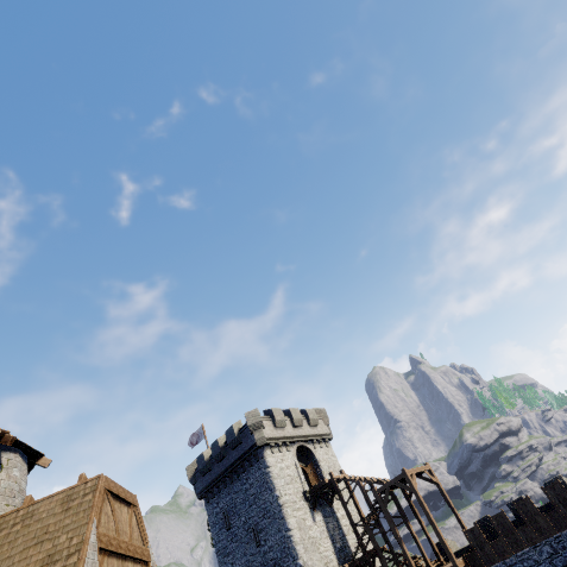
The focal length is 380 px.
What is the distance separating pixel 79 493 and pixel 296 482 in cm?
2670

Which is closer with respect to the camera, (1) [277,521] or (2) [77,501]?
(2) [77,501]

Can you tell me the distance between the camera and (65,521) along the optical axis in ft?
34.3

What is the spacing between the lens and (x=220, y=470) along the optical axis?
37.0m

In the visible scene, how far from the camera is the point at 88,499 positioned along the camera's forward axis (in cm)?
1100

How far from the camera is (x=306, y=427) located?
129 feet

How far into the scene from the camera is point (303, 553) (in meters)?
29.7

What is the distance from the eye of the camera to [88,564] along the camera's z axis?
931 cm

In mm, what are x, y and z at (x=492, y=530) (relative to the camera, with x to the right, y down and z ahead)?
(15115, 17934, 27191)

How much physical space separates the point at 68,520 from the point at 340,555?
2875cm

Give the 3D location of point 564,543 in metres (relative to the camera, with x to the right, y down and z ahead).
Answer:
(16.16, 15.08, 21.58)

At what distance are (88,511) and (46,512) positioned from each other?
54.7 inches

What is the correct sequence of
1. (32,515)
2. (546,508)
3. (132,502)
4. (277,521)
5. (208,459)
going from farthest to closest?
(208,459)
(277,521)
(546,508)
(132,502)
(32,515)

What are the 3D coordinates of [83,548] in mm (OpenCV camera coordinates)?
(-4737, 6401, 9466)

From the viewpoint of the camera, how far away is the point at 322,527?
107 feet

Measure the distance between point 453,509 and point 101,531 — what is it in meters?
27.1

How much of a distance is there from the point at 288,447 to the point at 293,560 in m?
8.74

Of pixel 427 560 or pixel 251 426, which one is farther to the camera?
pixel 251 426

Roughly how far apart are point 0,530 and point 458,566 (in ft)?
83.5

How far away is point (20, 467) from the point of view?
45.5ft

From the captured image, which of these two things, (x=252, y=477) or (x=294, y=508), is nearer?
(x=294, y=508)

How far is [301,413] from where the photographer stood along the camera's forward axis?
41.0 metres

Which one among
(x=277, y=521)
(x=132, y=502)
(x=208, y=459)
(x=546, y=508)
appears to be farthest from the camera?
(x=208, y=459)
